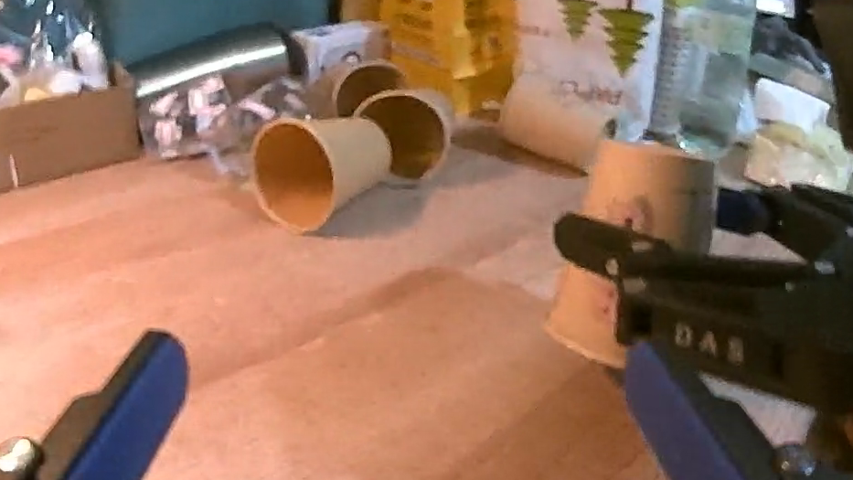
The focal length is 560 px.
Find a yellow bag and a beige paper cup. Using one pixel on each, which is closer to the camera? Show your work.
Yellow bag: at (448, 9), depth ≈ 53.2 cm
Beige paper cup: at (291, 175), depth ≈ 36.7 cm
Depths: 36.7 < 53.2
Answer: beige paper cup
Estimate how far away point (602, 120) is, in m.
0.427
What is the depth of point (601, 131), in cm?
42.3
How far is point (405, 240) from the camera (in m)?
0.351
